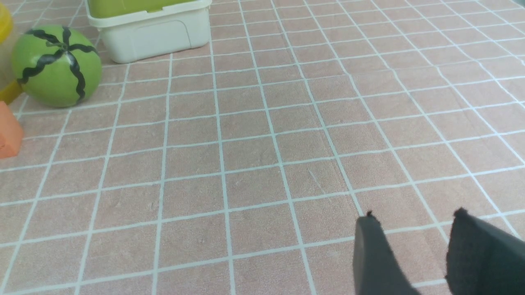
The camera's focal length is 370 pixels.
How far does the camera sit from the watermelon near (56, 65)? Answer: 35.0cm.
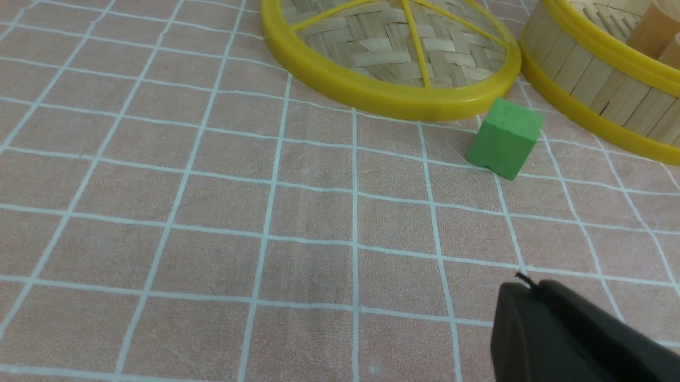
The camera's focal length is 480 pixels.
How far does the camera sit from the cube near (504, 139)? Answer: 30.6cm.
